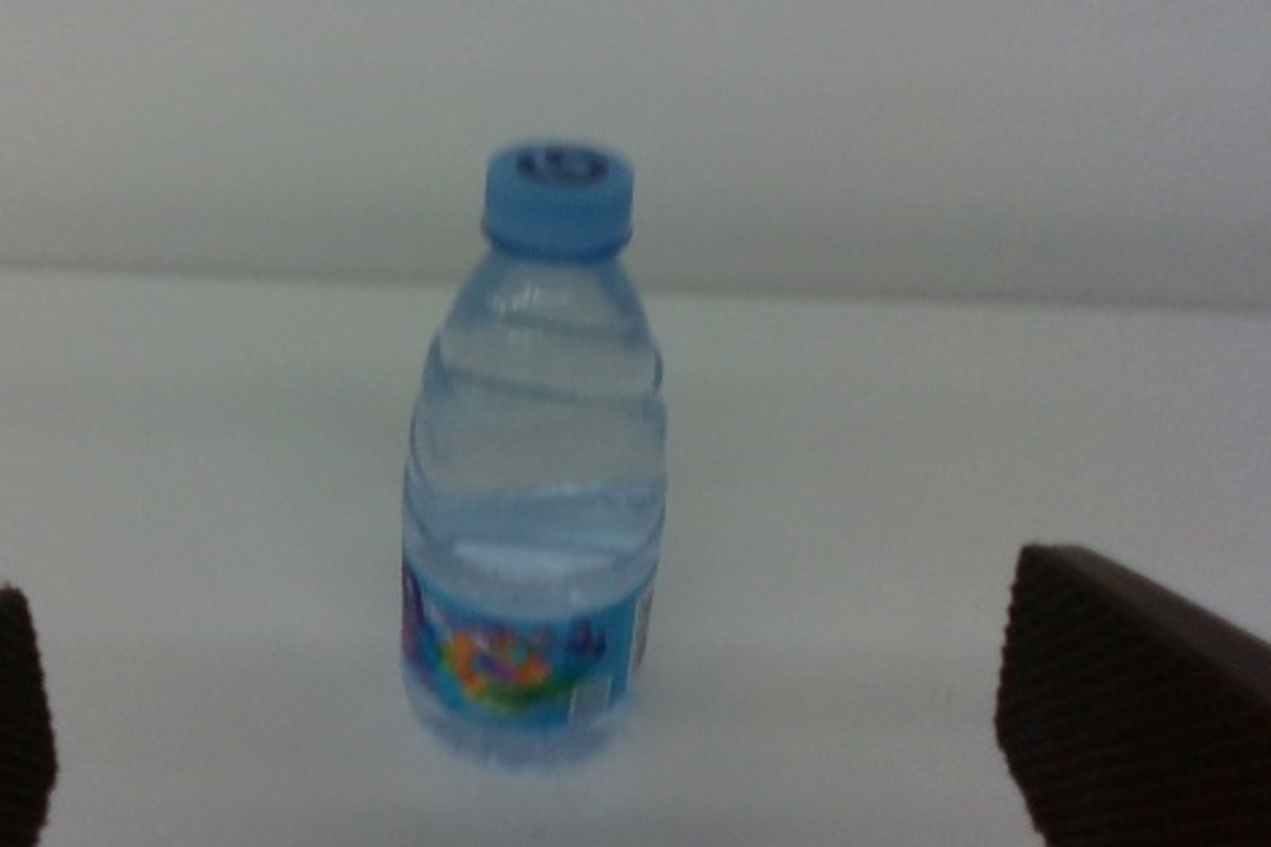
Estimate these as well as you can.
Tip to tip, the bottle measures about 0.17 m.
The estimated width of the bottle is 0.07 m.
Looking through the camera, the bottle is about 0.32 m away.
